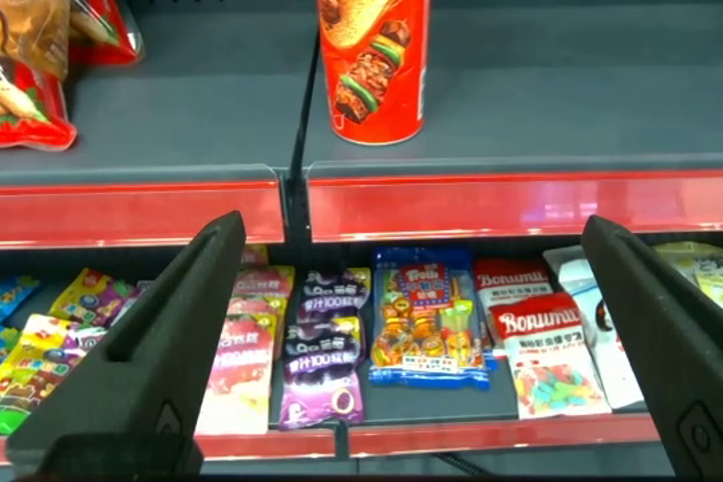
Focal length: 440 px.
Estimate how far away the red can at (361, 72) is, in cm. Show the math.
Actual span ≈ 6.0 cm
Edge pixels: (326, 72), (423, 72)
Apparent span = 423 - 326 = 97 px
Depth = focal length * actual span / apparent span = 440 * 6.0 / 97 = 27.2 cm
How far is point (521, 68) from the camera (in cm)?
37.5
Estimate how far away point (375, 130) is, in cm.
28.3
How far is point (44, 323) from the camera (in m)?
0.654
